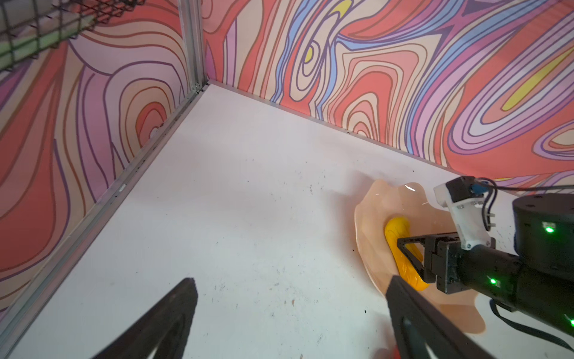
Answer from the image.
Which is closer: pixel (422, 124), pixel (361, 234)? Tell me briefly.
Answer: Between pixel (422, 124) and pixel (361, 234), the one more in the foreground is pixel (361, 234).
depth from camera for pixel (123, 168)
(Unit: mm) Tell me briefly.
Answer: Relative to the camera, pixel (123, 168) sits at a depth of 397 mm.
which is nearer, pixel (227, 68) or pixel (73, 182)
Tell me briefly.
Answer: Between pixel (73, 182) and pixel (227, 68), the nearer to the camera turns out to be pixel (73, 182).
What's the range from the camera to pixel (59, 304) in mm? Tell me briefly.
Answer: Measured from the camera, pixel (59, 304) is 247 mm away.
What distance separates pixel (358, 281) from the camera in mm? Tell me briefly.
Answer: Pixel (358, 281) is at a depth of 352 mm.
